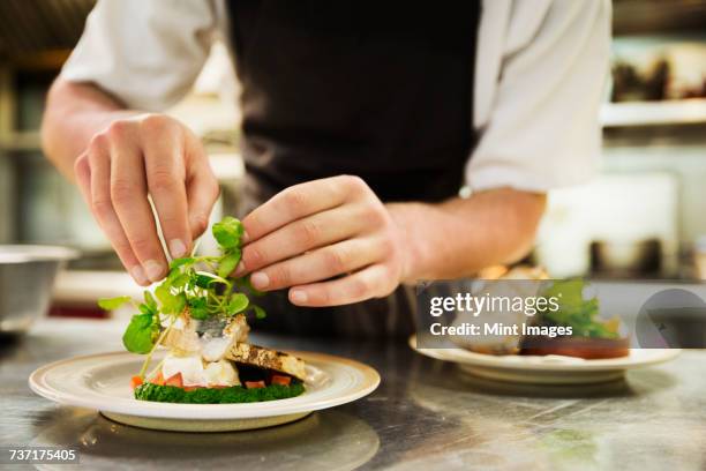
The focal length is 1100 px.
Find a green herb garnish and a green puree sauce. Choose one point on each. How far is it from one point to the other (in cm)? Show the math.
Green herb garnish: at (190, 293), depth ≈ 87.0 cm
Green puree sauce: at (216, 394), depth ≈ 81.1 cm
Difference across the image ≈ 7.6 cm
Depth difference = 87.0 - 81.1 = 5.9 cm
Straight-line distance = sqrt(difference across the image^2 + depth difference^2) = sqrt(7.6^2 + 5.9^2) = 9.6 cm
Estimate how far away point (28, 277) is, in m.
1.16
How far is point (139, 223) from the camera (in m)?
0.88
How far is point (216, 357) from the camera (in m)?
0.84
